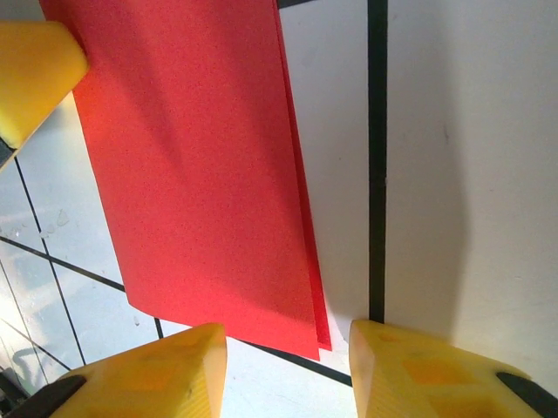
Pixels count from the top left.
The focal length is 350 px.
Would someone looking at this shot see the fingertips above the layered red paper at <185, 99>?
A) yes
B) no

B

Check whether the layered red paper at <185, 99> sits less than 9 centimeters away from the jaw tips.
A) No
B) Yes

B

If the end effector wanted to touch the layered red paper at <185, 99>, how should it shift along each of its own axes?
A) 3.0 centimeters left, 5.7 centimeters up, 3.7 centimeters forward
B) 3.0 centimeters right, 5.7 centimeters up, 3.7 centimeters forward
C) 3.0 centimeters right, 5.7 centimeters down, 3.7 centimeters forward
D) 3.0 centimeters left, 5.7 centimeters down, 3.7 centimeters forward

A

